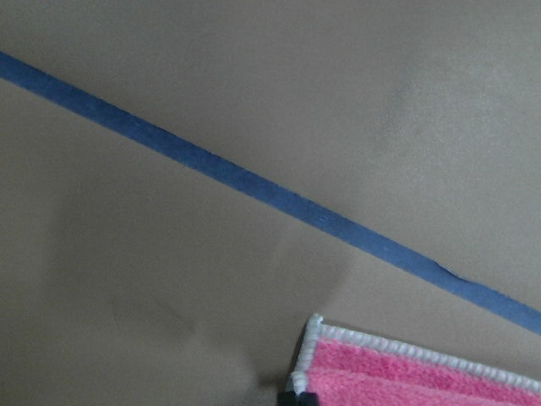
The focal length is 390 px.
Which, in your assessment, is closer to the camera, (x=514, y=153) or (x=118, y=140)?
(x=118, y=140)

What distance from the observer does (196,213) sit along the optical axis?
0.171 meters

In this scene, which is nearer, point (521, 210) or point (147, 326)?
point (147, 326)

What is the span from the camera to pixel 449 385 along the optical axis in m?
0.179

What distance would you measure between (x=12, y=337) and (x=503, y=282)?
0.219m

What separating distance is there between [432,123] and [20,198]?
0.606 ft

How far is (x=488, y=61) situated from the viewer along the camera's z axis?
0.189m

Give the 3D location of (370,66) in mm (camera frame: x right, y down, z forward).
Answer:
(46, -64, 182)

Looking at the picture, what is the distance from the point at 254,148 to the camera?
17.5cm

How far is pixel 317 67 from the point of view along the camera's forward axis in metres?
0.179

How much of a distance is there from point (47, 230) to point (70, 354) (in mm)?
53

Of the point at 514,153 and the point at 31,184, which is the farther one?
the point at 514,153

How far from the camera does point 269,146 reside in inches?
6.92

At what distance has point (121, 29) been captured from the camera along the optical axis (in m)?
0.171

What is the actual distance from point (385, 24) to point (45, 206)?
6.77 inches

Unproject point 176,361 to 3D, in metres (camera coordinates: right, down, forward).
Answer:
(-0.040, 0.067, 0.168)

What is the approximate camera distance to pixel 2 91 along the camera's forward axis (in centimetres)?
16.4

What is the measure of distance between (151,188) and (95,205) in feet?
0.080

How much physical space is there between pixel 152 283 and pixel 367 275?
0.311 ft

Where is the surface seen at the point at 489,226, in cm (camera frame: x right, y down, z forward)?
(10.4, 1.0, 18.6)

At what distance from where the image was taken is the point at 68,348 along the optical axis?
163 mm
